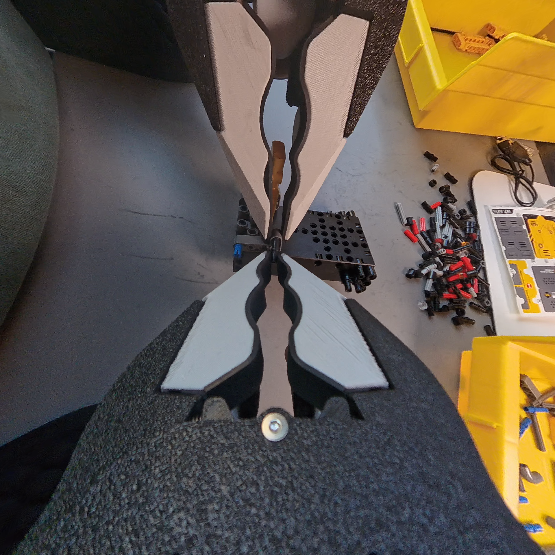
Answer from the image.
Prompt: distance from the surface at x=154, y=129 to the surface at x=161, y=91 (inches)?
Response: Roughly 1.7 inches.

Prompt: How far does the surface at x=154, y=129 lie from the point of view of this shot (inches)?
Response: Roughly 8.3 inches.

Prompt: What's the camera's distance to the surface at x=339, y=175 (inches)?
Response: Roughly 9.6 inches.

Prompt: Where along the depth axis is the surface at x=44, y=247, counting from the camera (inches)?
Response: Roughly 6.7 inches.

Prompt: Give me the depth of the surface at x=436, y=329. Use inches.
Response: Roughly 8.9 inches.

